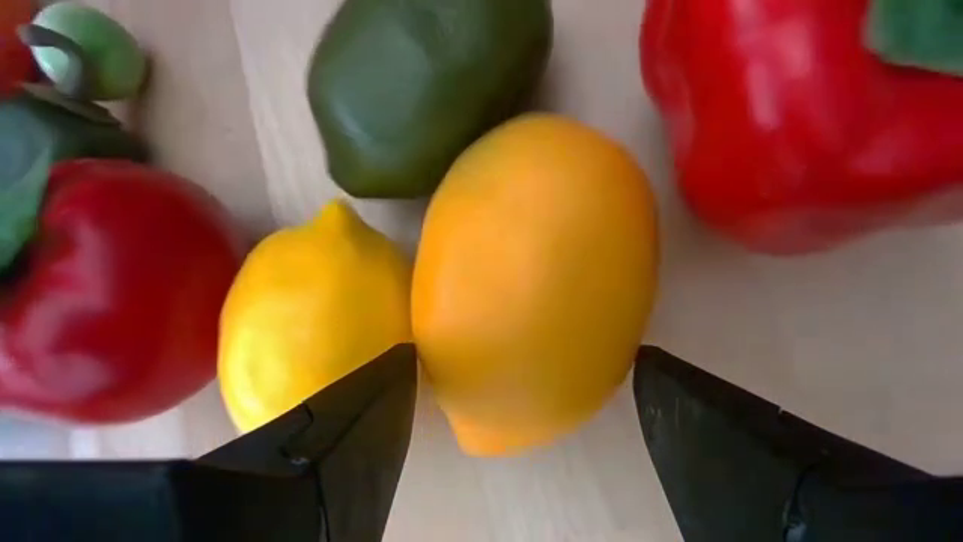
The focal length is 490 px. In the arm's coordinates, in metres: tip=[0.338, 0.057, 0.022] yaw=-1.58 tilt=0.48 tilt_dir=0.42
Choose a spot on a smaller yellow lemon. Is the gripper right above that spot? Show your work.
Smaller yellow lemon: at (313, 331)
Where the gripper would land: (531, 361)
Offset right in the picture: about -0.045 m
Offset up in the picture: about 0.008 m
Picture right, in the arm's axes = (cos(yaw), sin(yaw)) = (cos(-1.58), sin(-1.58)) = (-0.009, -1.000)
Picture up, in the arm's axes = (-sin(yaw), cos(yaw)) = (1.000, -0.009)
Move = offset right * picture right + offset up * picture up = -0.045 * (-0.009, -1.000) + 0.008 * (1.000, -0.009) = (0.008, 0.045) m
New position = tip + move = (0.338, 0.057) + (0.008, 0.045) = (0.346, 0.102) m
Distance to move = sqrt(0.008^2 + 0.045^2) = 0.046 m
Lined up (within 0.02 m)? 0.046 >= 0.02, so no
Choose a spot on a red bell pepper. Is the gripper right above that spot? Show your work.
Red bell pepper: at (807, 112)
Where the gripper would land: (531, 361)
Offset right in the picture: about 0.048 m
Offset up in the picture: about 0.042 m
Picture right, in the arm's axes = (cos(yaw), sin(yaw)) = (cos(-1.58), sin(-1.58)) = (-0.009, -1.000)
Picture up, in the arm's axes = (-sin(yaw), cos(yaw)) = (1.000, -0.009)
Move = offset right * picture right + offset up * picture up = 0.048 * (-0.009, -1.000) + 0.042 * (1.000, -0.009) = (0.042, -0.048) m
New position = tip + move = (0.338, 0.057) + (0.042, -0.048) = (0.380, 0.009) m
Distance to move = sqrt(0.042^2 + (-0.048)^2) = 0.064 m
Lined up (within 0.02 m)? 0.064 >= 0.02, so no
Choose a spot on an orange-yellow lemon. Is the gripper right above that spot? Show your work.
Orange-yellow lemon: at (536, 279)
Where the gripper would land: (531, 361)
Offset right in the picture: about 0.004 m
Offset up in the picture: about 0.017 m
Picture right, in the arm's axes = (cos(yaw), sin(yaw)) = (cos(-1.58), sin(-1.58)) = (-0.009, -1.000)
Picture up, in the arm's axes = (-sin(yaw), cos(yaw)) = (1.000, -0.009)
Move = offset right * picture right + offset up * picture up = 0.004 * (-0.009, -1.000) + 0.017 * (1.000, -0.009) = (0.017, -0.004) m
New position = tip + move = (0.338, 0.057) + (0.017, -0.004) = (0.355, 0.053) m
Distance to move = sqrt(0.017^2 + (-0.004)^2) = 0.017 m
Lined up (within 0.02 m)? 0.017 < 0.02, so yes
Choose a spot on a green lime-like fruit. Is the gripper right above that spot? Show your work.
Green lime-like fruit: at (425, 83)
Where the gripper would land: (531, 361)
Offset right in the picture: about -0.024 m
Offset up in the picture: about 0.065 m
Picture right, in the arm's axes = (cos(yaw), sin(yaw)) = (cos(-1.58), sin(-1.58)) = (-0.009, -1.000)
Picture up, in the arm's axes = (-sin(yaw), cos(yaw)) = (1.000, -0.009)
Move = offset right * picture right + offset up * picture up = -0.024 * (-0.009, -1.000) + 0.065 * (1.000, -0.009) = (0.065, 0.023) m
New position = tip + move = (0.338, 0.057) + (0.065, 0.023) = (0.403, 0.080) m
Distance to move = sqrt(0.065^2 + 0.023^2) = 0.069 m
Lined up (within 0.02 m)? 0.069 >= 0.02, so no
